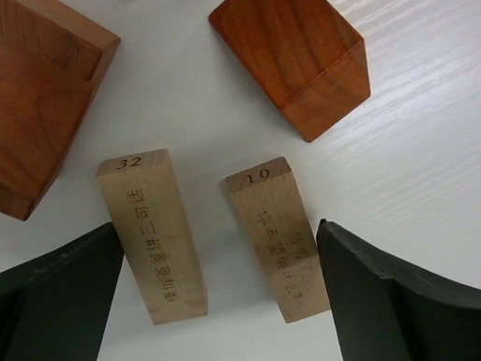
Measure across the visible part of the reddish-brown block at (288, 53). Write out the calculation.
True span: about 2.9 cm
Edge pixels: (256, 81), (337, 12)
Span in the image = sqrt((337 - 256)^2 + (81 - 12)^2) = 106 px
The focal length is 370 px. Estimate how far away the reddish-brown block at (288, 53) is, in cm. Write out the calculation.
Distance = focal length * true span / span in the image = 370 * 2.9 / 106 = 10.1 cm
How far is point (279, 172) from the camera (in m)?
0.135
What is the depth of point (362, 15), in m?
0.122
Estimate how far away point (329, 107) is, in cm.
12.3
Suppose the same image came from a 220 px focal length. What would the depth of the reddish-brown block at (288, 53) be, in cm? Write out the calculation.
Distance = focal length * true span / span in the image = 220 * 2.9 / 106 = 6.0 cm
